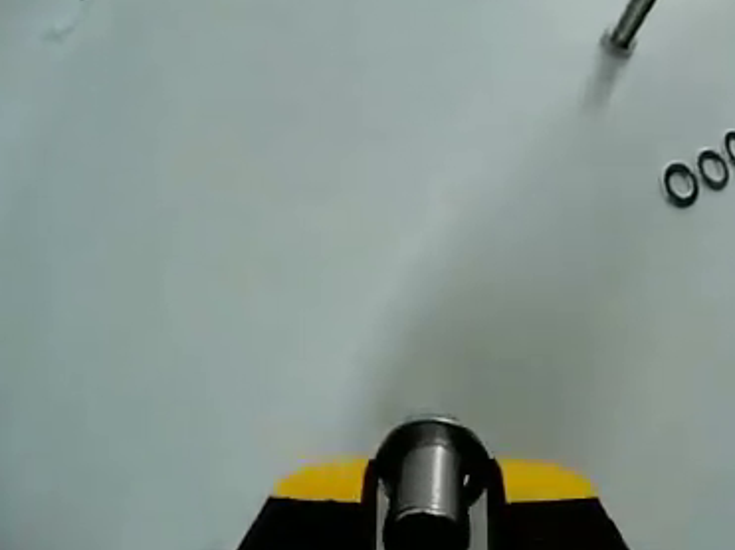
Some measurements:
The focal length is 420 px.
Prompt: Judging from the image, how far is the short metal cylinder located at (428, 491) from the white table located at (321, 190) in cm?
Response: ~11.4 centimetres.

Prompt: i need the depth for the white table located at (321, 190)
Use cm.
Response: ~16.0 centimetres.

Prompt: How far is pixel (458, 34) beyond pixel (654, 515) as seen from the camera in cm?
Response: ~4.0 centimetres.

